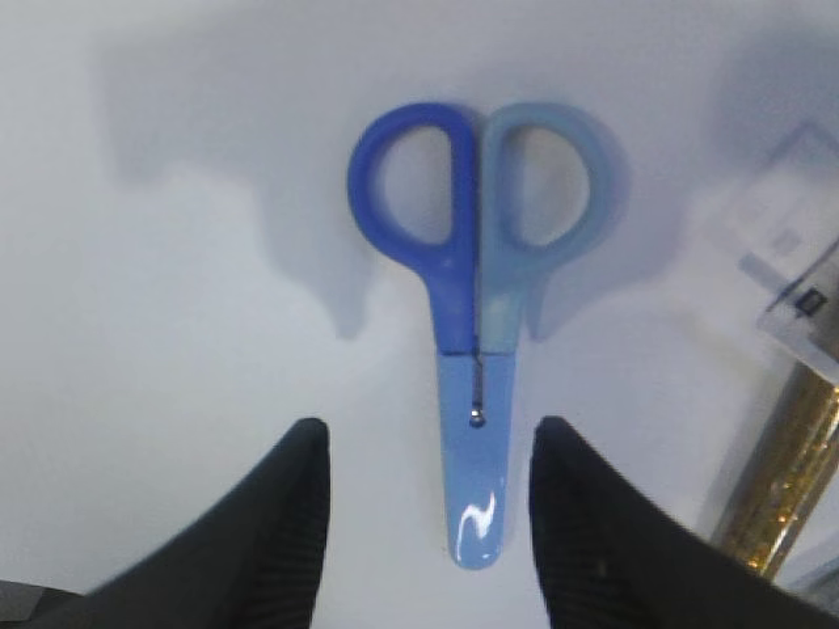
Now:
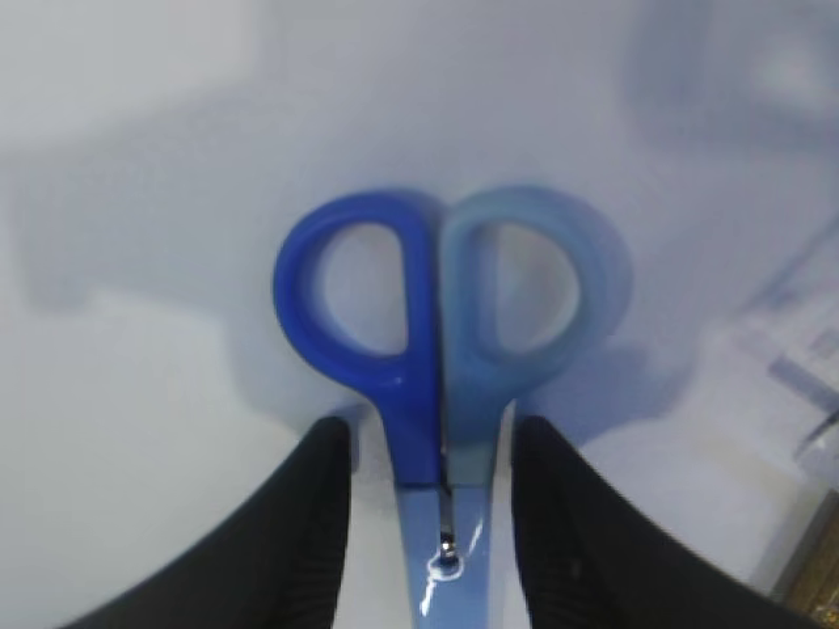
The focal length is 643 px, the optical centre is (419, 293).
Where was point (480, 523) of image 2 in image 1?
[505, 385]
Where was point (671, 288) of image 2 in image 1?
[663, 189]
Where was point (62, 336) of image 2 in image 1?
[168, 224]
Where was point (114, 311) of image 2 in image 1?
[213, 203]
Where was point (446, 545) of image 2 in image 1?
[475, 412]
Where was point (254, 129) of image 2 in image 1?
[338, 49]
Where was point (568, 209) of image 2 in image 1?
[583, 119]
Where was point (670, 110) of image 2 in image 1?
[664, 39]
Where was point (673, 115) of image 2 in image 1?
[666, 43]
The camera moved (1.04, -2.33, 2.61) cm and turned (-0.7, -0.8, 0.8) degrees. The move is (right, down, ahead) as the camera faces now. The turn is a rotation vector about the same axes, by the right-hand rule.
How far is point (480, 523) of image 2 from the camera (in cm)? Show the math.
In image 1: (505, 385)
Lens distortion: small
With the camera's turn undone = (505, 385) rotated by (0.7, 0.8, -0.8) degrees = (515, 376)
Disparity in y = 376 − 523 = -147 px
Pixels from centre = 376 − 293 = 83 px
Depth = (focal length × move down − pixels from centre × move ahead) / disparity = (643 × (-2.33) − 83 × 2.61) / (-147) = (-1498.19 − 216.63) / (-147) = -1714.82 / (-147) = 11.7 cm
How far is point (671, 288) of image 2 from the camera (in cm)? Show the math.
In image 1: (663, 189)
Lens distortion: small
With the camera's turn undone = (663, 189) rotated by (0.7, 0.8, -0.8) degrees = (672, 177)
Disparity in y = 177 − 288 = -111 px
Pixels from centre = 177 − 293 = -116 px
Depth = (focal length × move down − pixels from centre × move ahead) / disparity = (643 × (-2.33) − (-116) × 2.61) / (-111) = (-1498.19 − (-302.76)) / (-111) = -1195.43 / (-111) = 10.8 cm
